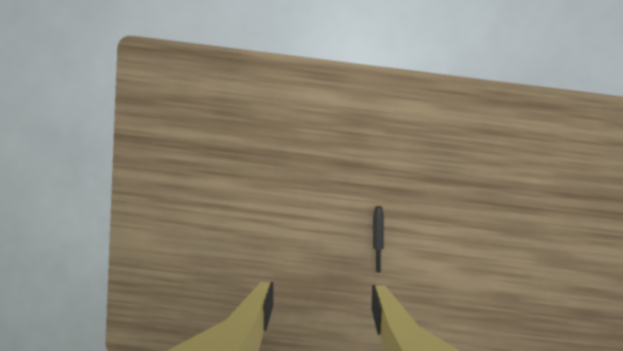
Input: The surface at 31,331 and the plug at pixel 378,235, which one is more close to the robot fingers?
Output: the plug at pixel 378,235
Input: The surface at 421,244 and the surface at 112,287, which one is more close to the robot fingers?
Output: the surface at 421,244
